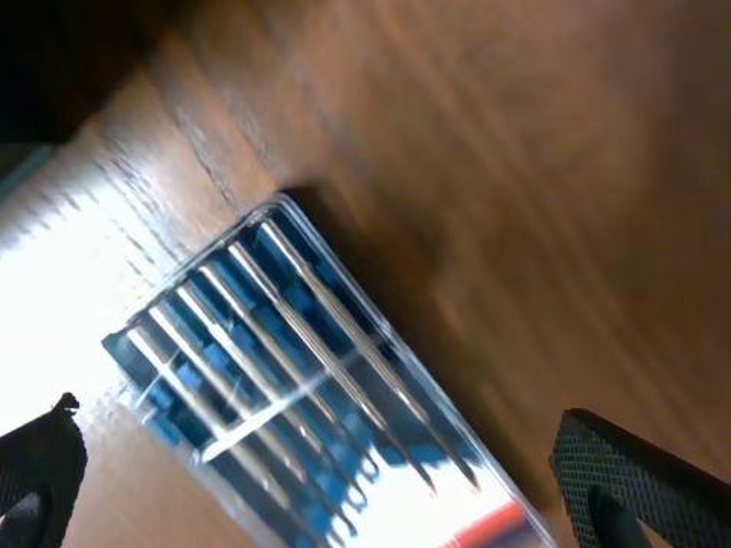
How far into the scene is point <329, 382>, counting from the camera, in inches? ~5.7 inches
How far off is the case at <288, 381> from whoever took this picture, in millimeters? ~143 millimeters
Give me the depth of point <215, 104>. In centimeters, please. ~12.0 centimeters
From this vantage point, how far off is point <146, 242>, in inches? ~5.1 inches
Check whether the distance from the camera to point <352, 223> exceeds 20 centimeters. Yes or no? No
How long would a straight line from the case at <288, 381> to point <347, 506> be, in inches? ~1.8 inches
